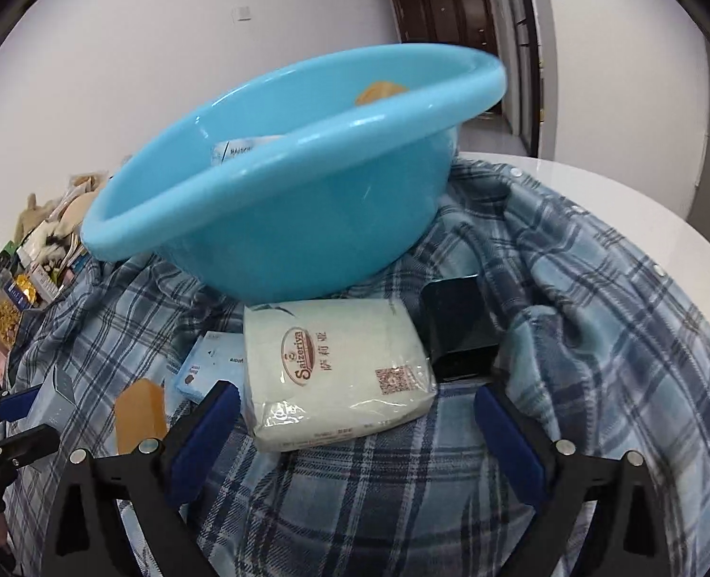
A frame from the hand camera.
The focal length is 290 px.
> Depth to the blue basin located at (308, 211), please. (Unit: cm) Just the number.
10.8
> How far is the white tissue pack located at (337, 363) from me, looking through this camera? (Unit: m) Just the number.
0.110
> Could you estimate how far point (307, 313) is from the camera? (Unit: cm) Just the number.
12.5
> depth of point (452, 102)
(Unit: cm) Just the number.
7.5
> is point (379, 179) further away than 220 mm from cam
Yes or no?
no
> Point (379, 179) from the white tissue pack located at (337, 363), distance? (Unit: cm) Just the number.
7.4
